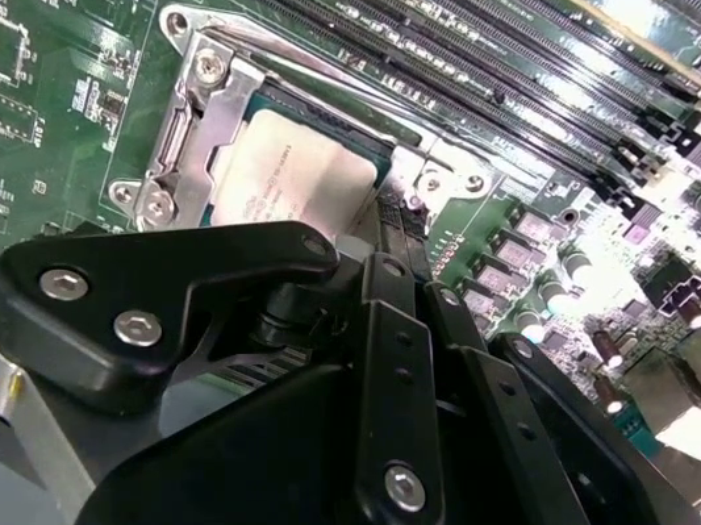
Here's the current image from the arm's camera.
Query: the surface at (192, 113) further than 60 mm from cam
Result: yes
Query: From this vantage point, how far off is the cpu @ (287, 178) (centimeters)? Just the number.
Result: 15.1
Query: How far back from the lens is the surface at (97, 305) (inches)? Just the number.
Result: 2.8
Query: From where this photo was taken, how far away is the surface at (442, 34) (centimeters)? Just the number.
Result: 13.5
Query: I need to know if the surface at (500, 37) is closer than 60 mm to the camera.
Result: no
